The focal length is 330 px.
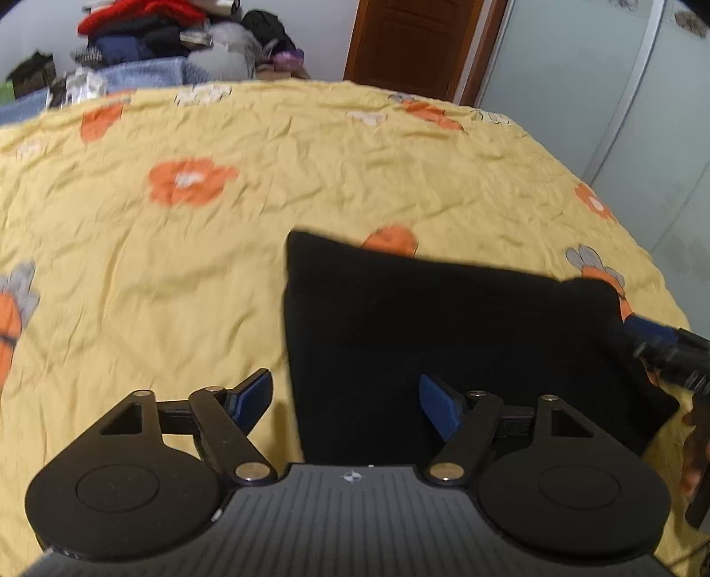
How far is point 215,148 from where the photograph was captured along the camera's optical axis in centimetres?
33.0

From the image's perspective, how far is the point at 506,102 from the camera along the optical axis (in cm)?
106.2

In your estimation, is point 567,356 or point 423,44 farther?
point 423,44

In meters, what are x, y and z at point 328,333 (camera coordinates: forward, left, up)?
(0.187, 0.012, -0.020)

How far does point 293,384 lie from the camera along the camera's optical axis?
170 millimetres

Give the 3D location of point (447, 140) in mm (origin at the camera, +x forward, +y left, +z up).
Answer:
(439, -146, 234)

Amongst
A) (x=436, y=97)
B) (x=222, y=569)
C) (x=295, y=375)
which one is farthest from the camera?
(x=436, y=97)

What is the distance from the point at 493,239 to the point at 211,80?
917mm

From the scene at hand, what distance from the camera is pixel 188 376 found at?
0.17 meters

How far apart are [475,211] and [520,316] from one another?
157 mm

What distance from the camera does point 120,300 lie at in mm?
189

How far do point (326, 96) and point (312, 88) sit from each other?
0.167 ft

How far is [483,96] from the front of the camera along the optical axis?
1201mm

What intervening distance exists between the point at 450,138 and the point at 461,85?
7.509 ft

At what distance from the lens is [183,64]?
0.66 m

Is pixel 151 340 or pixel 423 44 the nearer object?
pixel 151 340

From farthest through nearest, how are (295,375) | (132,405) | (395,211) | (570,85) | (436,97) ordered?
(436,97) → (570,85) → (395,211) → (295,375) → (132,405)

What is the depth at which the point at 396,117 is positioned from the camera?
18.22 inches

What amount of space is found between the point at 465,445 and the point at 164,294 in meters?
0.20

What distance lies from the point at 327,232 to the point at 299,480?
0.23 metres

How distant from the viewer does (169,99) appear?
43.4 centimetres

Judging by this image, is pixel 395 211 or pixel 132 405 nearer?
pixel 132 405

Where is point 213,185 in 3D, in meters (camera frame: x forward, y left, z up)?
(0.284, 0.129, 0.107)
